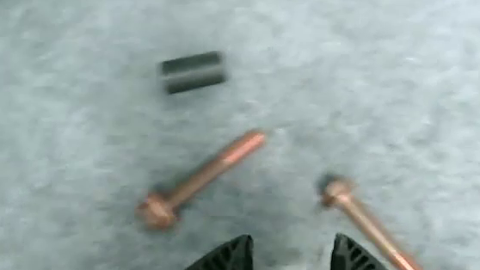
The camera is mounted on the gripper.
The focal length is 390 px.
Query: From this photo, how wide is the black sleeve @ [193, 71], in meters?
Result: The black sleeve @ [193, 71]: about 0.017 m.
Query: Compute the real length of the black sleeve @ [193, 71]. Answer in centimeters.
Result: Around 3.4 cm long.
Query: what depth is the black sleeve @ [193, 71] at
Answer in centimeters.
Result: Maybe 20.5 cm.
